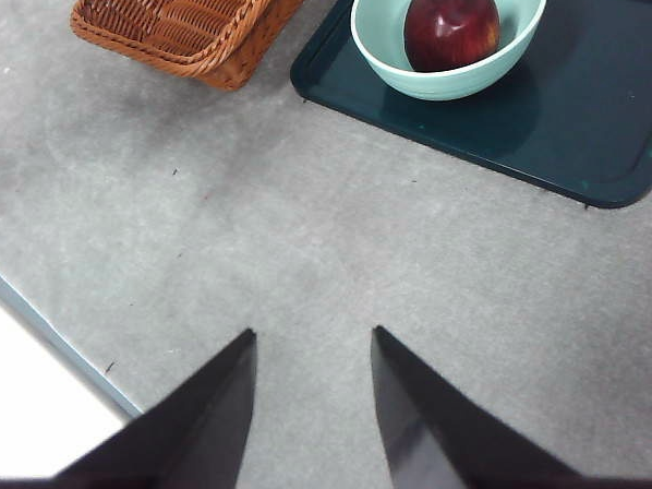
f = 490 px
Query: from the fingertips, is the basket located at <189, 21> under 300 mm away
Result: nope
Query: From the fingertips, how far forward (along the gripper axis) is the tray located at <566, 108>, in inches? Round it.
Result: 9
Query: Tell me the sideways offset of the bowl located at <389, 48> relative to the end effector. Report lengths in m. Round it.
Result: 0.06 to the right
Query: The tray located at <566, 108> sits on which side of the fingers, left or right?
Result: right
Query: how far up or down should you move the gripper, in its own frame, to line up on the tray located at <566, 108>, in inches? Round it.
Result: 1 up
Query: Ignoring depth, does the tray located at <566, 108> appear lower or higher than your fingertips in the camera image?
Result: higher
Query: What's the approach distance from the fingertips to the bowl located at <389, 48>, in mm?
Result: 275
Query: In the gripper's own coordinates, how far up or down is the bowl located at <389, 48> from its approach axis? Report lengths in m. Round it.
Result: 0.06 up
